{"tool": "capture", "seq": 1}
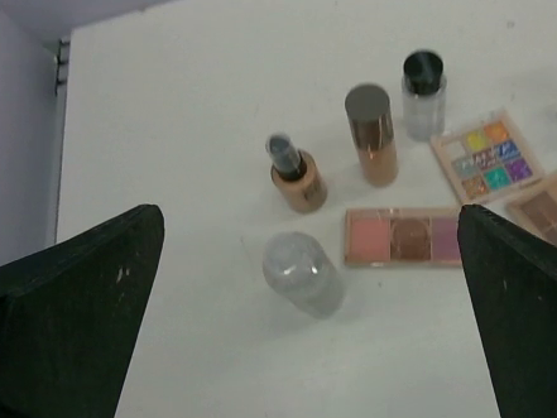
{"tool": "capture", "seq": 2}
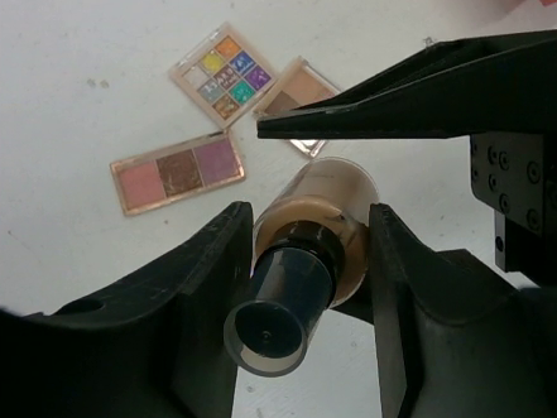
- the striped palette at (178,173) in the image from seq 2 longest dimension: 4.1 inches.
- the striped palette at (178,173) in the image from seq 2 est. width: 1.8 inches.
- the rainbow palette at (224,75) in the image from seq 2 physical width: 2.9 inches.
